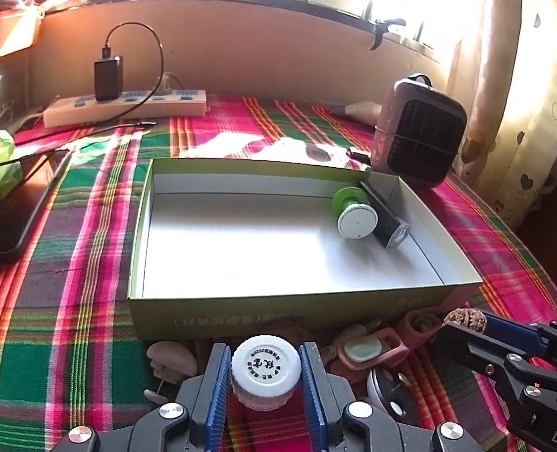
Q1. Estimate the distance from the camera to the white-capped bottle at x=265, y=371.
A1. Somewhere near 10.2cm.

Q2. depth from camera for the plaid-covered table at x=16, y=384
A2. The depth is 10.1cm.

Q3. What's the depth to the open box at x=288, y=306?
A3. Looks like 14.8cm.

